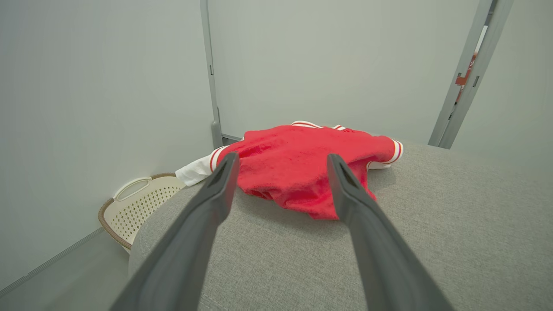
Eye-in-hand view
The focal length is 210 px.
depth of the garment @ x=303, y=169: 9.9 in
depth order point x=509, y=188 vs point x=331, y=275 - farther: Point x=509, y=188
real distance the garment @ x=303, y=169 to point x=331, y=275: 4.6 in
